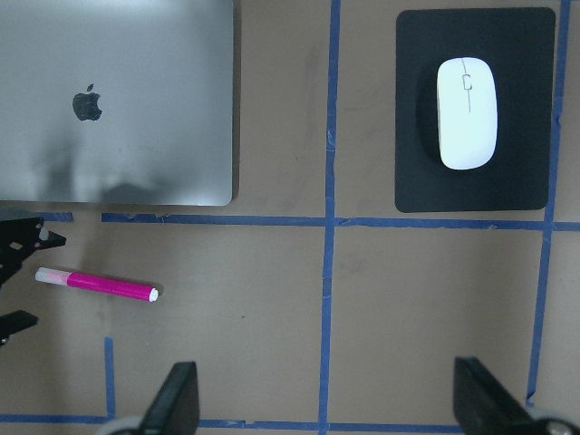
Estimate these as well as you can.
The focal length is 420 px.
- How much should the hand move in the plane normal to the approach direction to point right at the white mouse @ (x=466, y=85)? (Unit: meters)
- Go 0.162 m to the right and 0.160 m up.
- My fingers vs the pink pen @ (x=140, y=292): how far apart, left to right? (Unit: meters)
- 0.179 m to the left or so.
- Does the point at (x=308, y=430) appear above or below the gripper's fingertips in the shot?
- In the shot, the point at (x=308, y=430) is below the gripper's fingertips.
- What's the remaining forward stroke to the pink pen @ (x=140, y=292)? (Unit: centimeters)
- About 29.7 cm.
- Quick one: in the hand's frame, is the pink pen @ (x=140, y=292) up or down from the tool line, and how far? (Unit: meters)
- For the arm to point straight at the pink pen @ (x=140, y=292), its up/down shift in the tool frame is 0.057 m down.
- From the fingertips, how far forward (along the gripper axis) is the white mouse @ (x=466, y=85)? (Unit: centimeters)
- 28.2 cm along the approach axis.
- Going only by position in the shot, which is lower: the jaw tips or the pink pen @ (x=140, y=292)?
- In the shot, the jaw tips appear lower than the pink pen @ (x=140, y=292).
